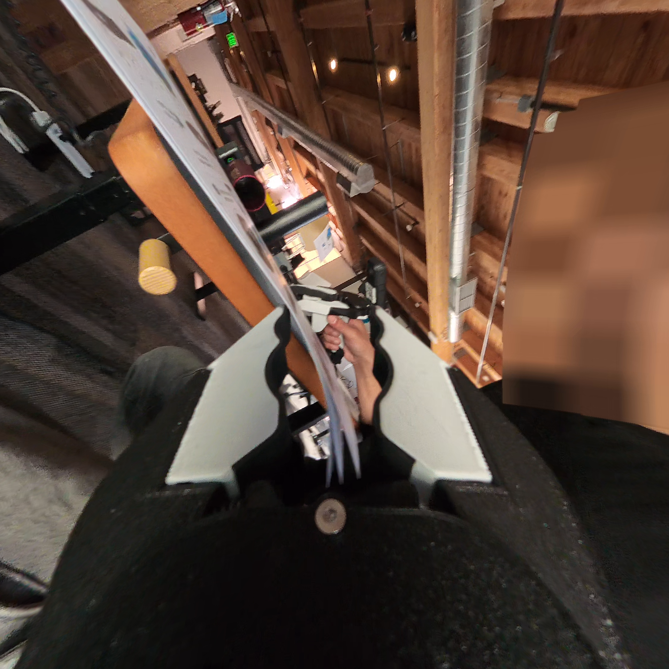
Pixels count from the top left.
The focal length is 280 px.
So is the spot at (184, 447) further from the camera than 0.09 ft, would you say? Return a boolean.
true

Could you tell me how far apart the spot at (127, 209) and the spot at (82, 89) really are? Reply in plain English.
Just about 4.4 ft.

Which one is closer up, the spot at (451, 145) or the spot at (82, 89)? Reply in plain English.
Closer: the spot at (82, 89)

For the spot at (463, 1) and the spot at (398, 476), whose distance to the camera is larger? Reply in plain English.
The spot at (463, 1) is further.

